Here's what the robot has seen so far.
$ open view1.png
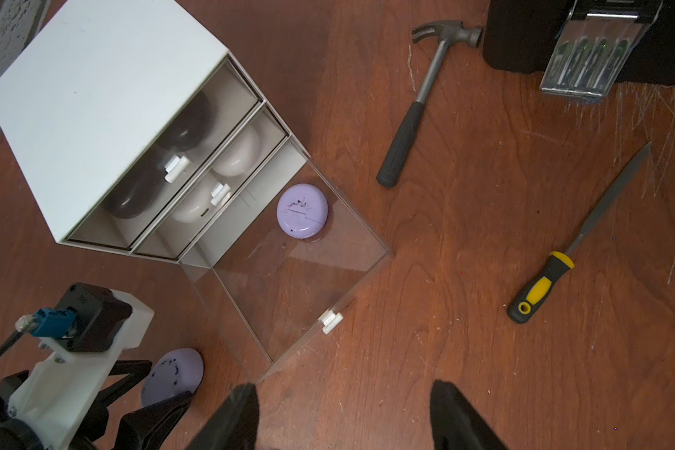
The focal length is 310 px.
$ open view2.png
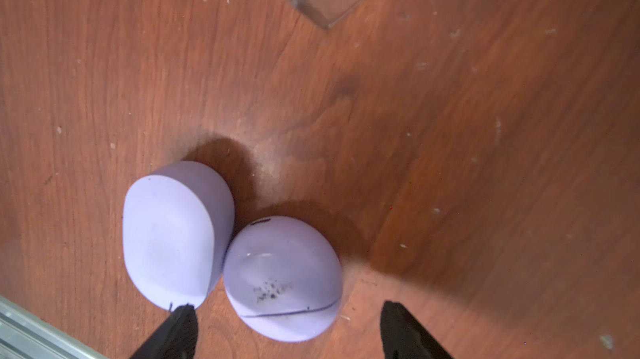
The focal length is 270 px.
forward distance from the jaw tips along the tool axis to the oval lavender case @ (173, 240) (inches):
0.6
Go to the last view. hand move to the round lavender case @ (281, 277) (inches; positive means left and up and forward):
[0.2, 0.5, 0.3]
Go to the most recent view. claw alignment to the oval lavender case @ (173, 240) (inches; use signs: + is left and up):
[1.7, 0.9]
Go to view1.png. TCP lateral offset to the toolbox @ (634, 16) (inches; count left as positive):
-7.0
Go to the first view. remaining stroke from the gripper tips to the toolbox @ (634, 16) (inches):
6.5
